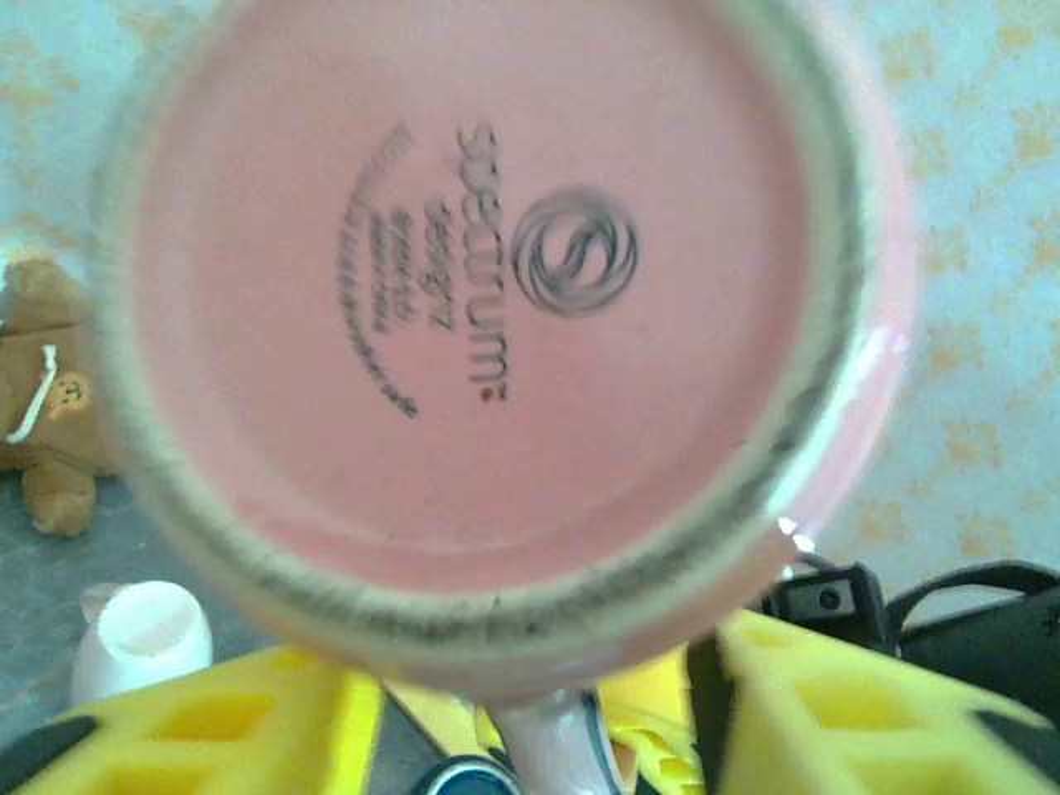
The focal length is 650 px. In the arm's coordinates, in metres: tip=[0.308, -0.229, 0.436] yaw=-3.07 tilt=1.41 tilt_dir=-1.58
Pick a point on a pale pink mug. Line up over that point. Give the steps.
Pale pink mug: pixel (505, 305)
Going straight down, the gripper lands at: (530, 640)
Error right in the image ~ -0.025 m
Error up in the image ~ -0.002 m
Image right, in the arm's axes = (cos(yaw), sin(yaw)) = (cos(-3.07), sin(-3.07)) = (-0.997, -0.072)
Image up, in the arm's axes = (-sin(yaw), cos(yaw)) = (0.072, -0.997)
Move = error right * image right + error up * image up = -0.025 * (-0.997, -0.072) + (-0.002) * (0.072, -0.997) = (0.025, 0.004) m
Target = tip + move = (0.308, -0.229) + (0.025, 0.004) = (0.333, -0.225) m
Distance to move = sqrt(0.025**2 + 0.004**2) = 0.025 m
Already lined up (within 0.02 m)? 0.025 >= 0.02, so no
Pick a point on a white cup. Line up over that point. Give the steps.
White cup: pixel (149, 636)
Going straight down, the gripper lands at: (530, 640)
Error right in the image ~ -0.096 m
Error up in the image ~ 0.164 m
Image right, in the arm's axes = (cos(yaw), sin(yaw)) = (cos(-3.07), sin(-3.07)) = (-0.997, -0.072)
Image up, in the arm's axes = (-sin(yaw), cos(yaw)) = (0.072, -0.997)
Move = error right * image right + error up * image up = -0.096 * (-0.997, -0.072) + 0.164 * (0.072, -0.997) = (0.108, -0.157) m
Target = tip + move = (0.308, -0.229) + (0.108, -0.157) = (0.416, -0.386) m
Distance to move = sqrt(0.108**2 + (-0.157)**2) = 0.191 m
Already lined up (within 0.02 m)? 0.191 >= 0.02, so no
